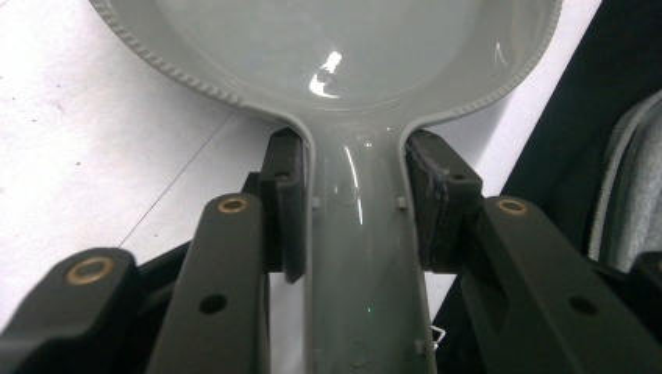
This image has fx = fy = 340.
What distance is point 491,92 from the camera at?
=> 10.8 cm
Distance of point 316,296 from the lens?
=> 8.4 cm
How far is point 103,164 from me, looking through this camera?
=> 11.8 cm
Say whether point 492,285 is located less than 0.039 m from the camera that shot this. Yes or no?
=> no
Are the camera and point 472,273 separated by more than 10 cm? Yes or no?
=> no
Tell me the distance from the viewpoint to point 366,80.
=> 12.7 cm
